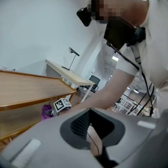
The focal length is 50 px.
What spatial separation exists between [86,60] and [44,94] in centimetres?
189.3

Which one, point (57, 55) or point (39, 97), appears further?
point (57, 55)

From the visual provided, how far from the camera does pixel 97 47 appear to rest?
1870 mm

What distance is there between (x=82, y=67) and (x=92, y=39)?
116.1 cm

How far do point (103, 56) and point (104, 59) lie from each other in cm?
53.3

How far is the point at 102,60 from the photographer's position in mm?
3801

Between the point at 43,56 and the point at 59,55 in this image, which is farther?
the point at 59,55

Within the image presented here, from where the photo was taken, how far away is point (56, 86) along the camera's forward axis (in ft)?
1.311

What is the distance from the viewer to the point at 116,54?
2662 mm

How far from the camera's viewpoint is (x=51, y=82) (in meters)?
0.418

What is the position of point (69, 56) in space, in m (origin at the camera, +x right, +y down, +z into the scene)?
(-0.410, -0.790, 1.398)

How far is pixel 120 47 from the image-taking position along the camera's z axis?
0.495 ft

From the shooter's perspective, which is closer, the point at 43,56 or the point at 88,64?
the point at 43,56

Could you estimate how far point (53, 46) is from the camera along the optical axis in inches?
35.00

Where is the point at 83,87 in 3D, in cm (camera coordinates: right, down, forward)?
(-3.1, 16.8, 228.3)

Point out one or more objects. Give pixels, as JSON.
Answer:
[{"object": "shelf", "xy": [17, 89]}]

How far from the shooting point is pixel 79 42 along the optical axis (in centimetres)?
135.3

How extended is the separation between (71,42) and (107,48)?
2497 mm
